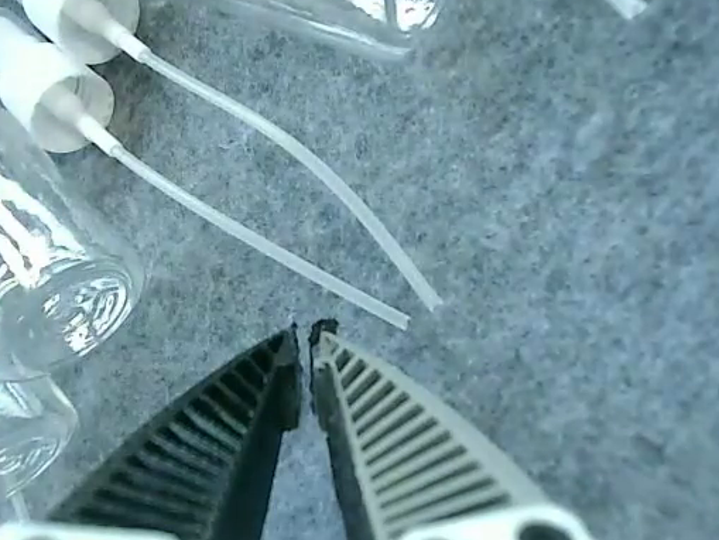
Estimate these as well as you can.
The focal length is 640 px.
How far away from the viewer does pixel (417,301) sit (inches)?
5.3 in

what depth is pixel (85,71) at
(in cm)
15.1 cm

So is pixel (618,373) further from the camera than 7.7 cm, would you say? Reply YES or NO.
YES

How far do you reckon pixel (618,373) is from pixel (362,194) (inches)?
2.4 in

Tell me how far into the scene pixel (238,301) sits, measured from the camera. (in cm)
14.9 cm

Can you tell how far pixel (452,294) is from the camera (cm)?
13.2 cm

